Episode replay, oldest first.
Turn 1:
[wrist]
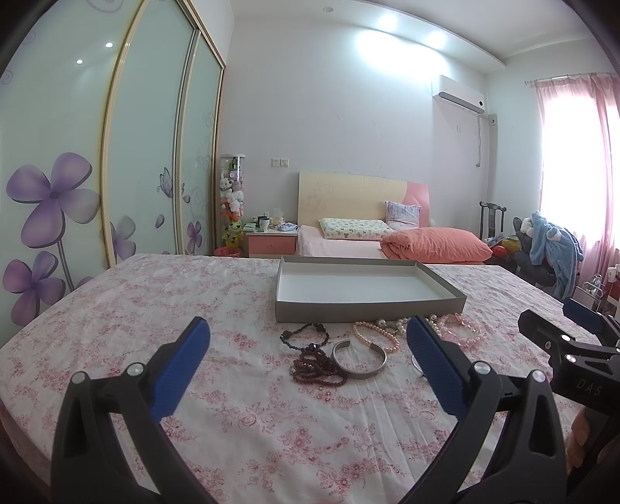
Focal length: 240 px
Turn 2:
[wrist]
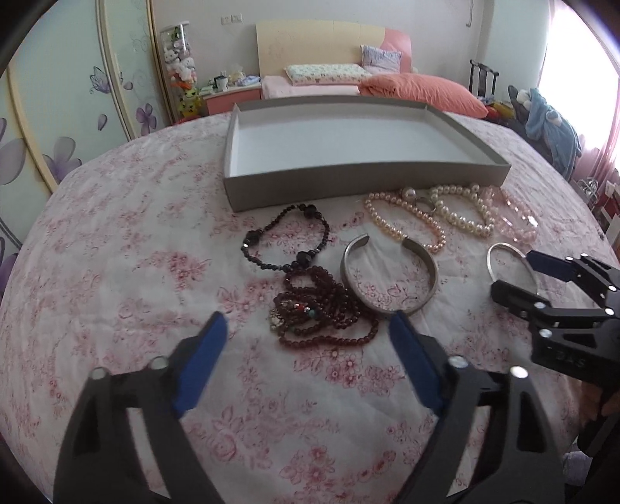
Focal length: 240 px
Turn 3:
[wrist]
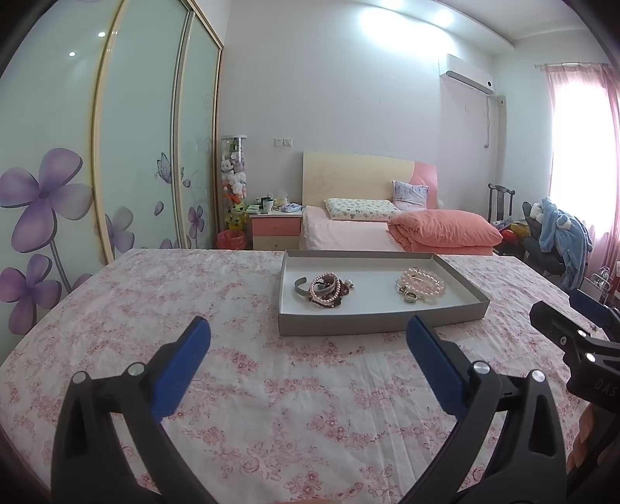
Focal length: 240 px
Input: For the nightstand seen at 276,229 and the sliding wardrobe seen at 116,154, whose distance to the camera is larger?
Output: the nightstand
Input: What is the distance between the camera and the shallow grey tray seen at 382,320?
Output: It's about 0.279 meters away.
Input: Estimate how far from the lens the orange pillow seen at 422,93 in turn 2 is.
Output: Roughly 0.934 meters.
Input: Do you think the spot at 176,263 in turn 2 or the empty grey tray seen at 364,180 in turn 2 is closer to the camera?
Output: Looks like the spot at 176,263 in turn 2.
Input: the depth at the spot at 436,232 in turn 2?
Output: It's about 0.177 meters away.
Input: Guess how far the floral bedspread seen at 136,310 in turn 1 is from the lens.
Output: 0.305 meters, roughly.
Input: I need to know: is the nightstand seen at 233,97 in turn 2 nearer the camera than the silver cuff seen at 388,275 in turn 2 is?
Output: No.
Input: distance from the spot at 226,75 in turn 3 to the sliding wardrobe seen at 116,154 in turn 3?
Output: Around 1.733 meters.
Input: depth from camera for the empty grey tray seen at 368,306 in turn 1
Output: That's 0.328 meters.
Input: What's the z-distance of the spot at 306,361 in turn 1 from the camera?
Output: 0.252 meters from the camera.
